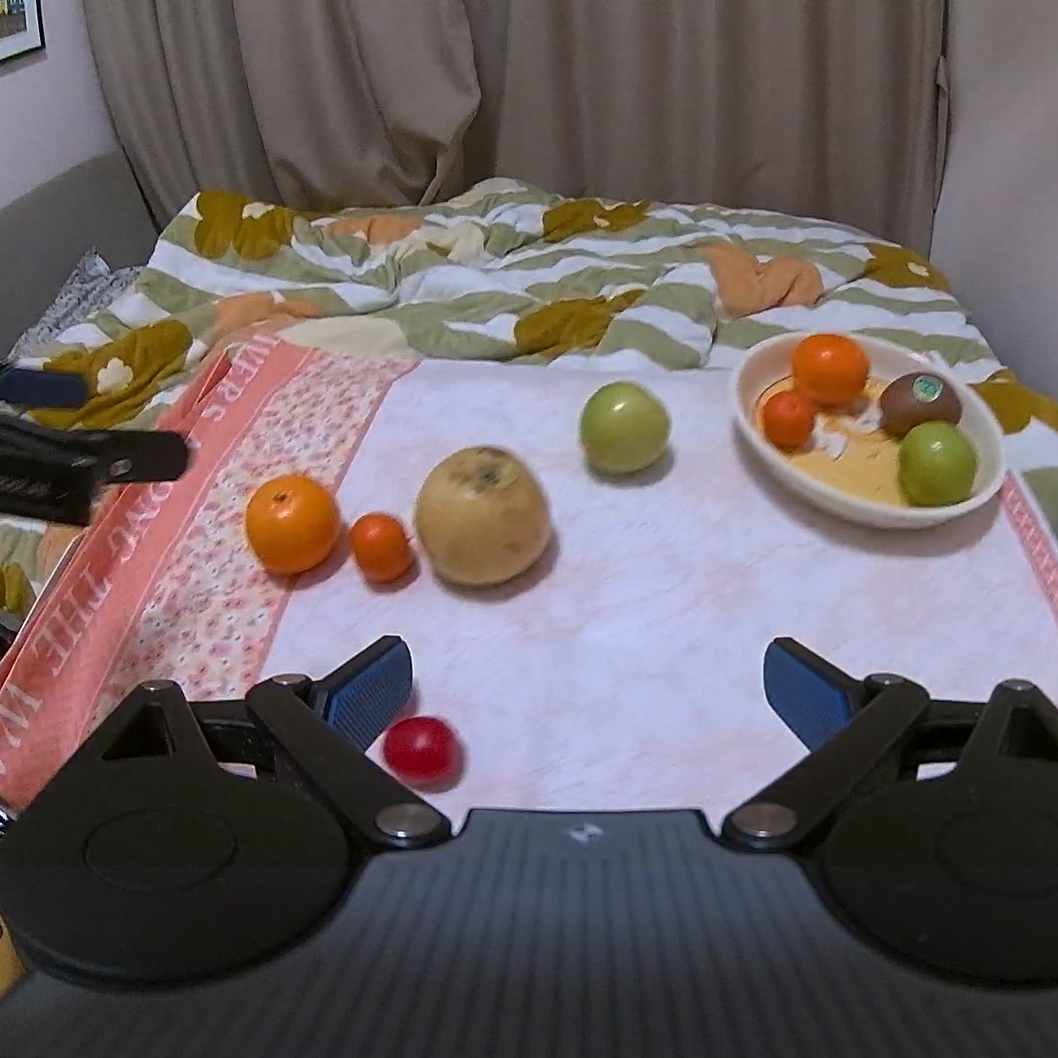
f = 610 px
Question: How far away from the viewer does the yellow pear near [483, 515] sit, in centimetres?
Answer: Somewhere near 28.9 centimetres.

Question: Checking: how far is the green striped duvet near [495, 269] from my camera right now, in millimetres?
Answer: It's roughly 1022 millimetres from the lens.

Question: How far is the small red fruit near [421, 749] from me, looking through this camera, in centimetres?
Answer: 23.3 centimetres from the camera.

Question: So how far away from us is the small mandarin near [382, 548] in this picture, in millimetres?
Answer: Looks like 308 millimetres.

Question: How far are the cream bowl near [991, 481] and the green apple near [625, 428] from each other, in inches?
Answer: About 9.3 inches.

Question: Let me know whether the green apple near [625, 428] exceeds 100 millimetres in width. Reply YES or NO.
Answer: NO

